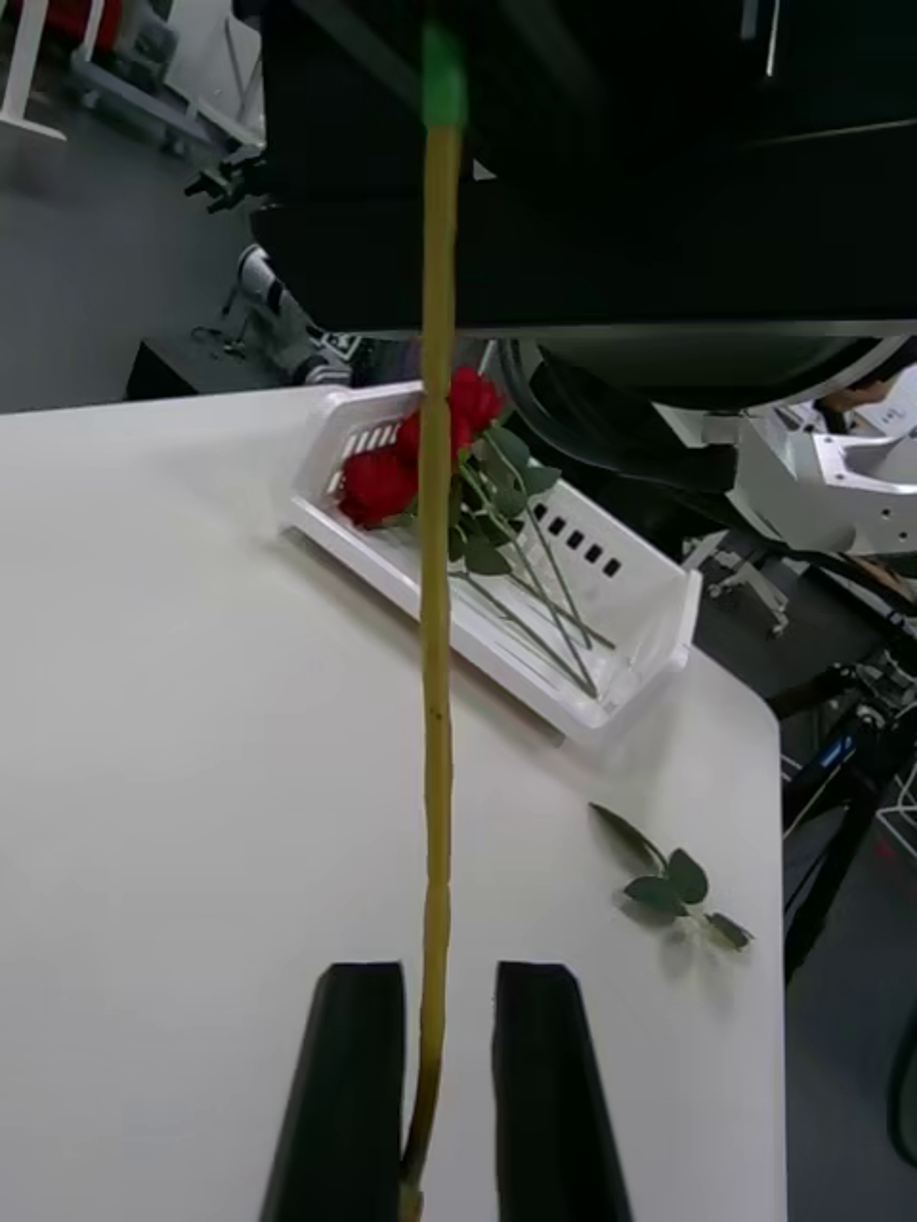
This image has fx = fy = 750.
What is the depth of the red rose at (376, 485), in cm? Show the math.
Actual size ~ 6.2 cm
Endpoints: (368, 453), (385, 517)
Size in the image = sqrt((385 - 368)**2 + (517 - 453)**2) = 66 px
Distance from the camera = focal length * actual size / size in the image = 750 * 6.2 / 66 = 70.5 cm
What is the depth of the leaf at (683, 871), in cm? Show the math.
Actual size ~ 3.8 cm
Endpoints: (672, 854), (702, 899)
Size in the image = sqrt((702 - 672)**2 + (899 - 854)**2) = 54 px
Distance from the camera = focal length * actual size / size in the image = 750 * 3.8 / 54 = 52.8 cm
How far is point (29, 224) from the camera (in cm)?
286.4
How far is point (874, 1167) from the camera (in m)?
1.49
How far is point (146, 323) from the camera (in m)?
2.74
